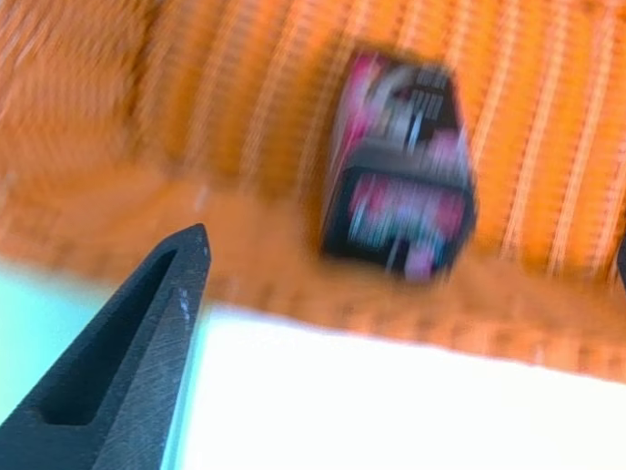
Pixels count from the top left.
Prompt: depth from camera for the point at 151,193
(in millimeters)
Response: 226

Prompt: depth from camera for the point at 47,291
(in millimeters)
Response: 255

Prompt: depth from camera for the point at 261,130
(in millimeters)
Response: 255

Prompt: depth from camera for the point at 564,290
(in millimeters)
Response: 239

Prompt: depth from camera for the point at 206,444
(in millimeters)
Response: 259

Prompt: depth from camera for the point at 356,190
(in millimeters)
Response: 195

